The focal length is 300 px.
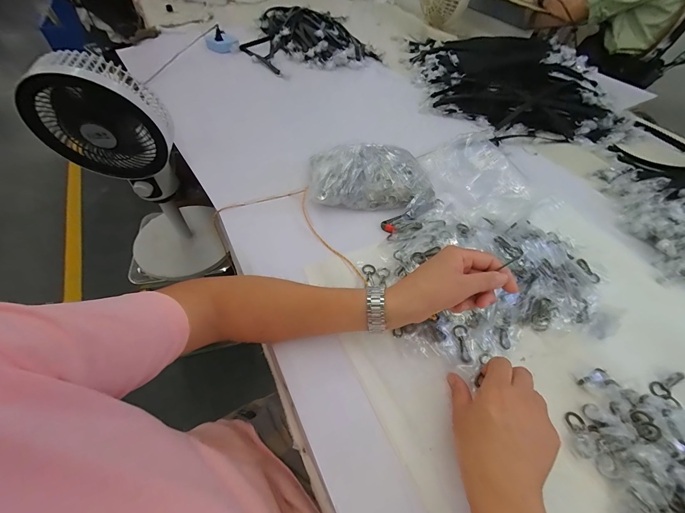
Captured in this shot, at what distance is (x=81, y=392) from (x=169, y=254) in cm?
74.3

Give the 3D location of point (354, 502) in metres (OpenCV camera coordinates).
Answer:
(0.014, 0.280, 0.337)

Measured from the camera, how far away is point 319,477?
0.360m

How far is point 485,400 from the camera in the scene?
30.4 centimetres

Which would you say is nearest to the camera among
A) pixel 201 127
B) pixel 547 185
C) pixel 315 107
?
pixel 547 185

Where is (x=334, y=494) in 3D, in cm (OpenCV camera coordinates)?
(-0.9, 27.8, 34.5)

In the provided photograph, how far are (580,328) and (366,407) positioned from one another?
0.341 m

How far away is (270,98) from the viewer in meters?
1.077

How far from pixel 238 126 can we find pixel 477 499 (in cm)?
125.3

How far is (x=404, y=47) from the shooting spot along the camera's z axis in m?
1.166

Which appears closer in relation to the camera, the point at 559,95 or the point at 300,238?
the point at 300,238

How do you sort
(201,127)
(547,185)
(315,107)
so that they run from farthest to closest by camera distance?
1. (315,107)
2. (201,127)
3. (547,185)

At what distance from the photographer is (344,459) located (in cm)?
36.4

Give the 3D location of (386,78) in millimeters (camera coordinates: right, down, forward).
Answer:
(153, -624, 1042)

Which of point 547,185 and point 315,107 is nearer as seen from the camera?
point 547,185

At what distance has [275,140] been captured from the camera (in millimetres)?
1214

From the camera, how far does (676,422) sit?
33.5 centimetres

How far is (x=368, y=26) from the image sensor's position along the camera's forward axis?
1.401 m

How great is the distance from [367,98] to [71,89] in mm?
898

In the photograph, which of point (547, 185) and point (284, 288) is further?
point (547, 185)

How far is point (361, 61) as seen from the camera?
106.7 centimetres

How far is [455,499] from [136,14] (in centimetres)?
212.2

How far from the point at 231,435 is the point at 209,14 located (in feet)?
5.477
